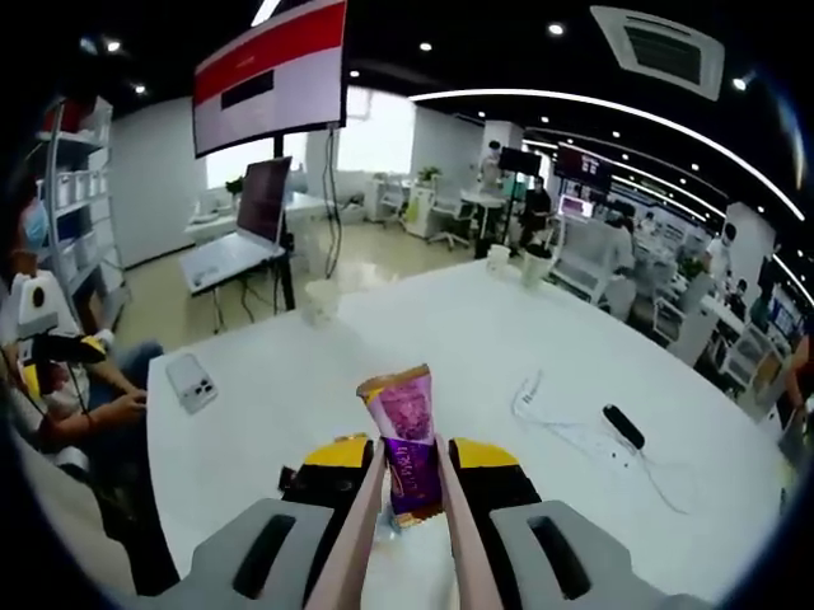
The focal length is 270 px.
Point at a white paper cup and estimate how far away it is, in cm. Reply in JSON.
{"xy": [321, 305], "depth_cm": 52.3}
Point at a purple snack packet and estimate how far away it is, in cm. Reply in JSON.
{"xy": [397, 399], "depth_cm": 12.6}
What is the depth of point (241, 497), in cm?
22.6
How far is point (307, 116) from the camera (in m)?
0.413
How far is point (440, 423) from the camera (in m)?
0.375
